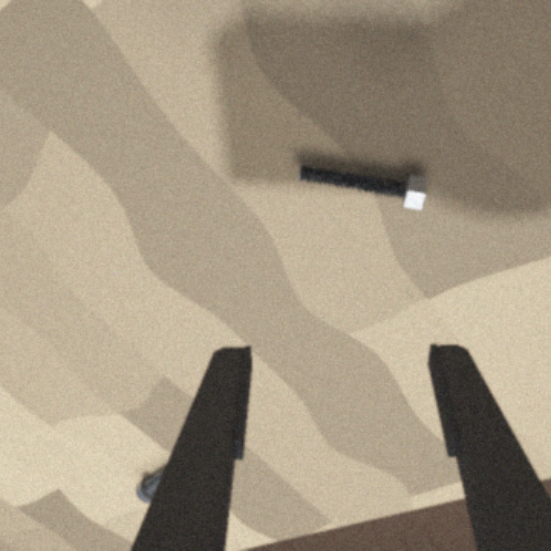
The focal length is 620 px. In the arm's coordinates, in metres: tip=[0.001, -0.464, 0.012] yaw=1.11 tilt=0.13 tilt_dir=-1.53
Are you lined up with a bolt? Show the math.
Bolt: at (371, 184)
Spot straight below the gripper: (360, 167)
Error right in the picture ≈ 0.003 m
Error up in the picture ≈ -0.002 m
Picture right, in the arm's axes = (cos(yaw), sin(yaw)) = (cos(1.11), sin(1.11)) = (0.445, 0.896)
Picture up, in the arm's axes = (-sin(yaw), cos(yaw)) = (-0.896, 0.445)
Move = error right · picture right + error up · picture up = 0.003 · (0.445, 0.896) + (-0.002) · (-0.896, 0.445) = (0.003, 0.002) m
Target = tip + move = (0.001, -0.464) + (0.003, 0.002) = (0.004, -0.462) m
Length of the move = √(0.003² + 0.002²) = 0.004 m
Lined up (within 0.02 m)? 0.004 < 0.02, so yes
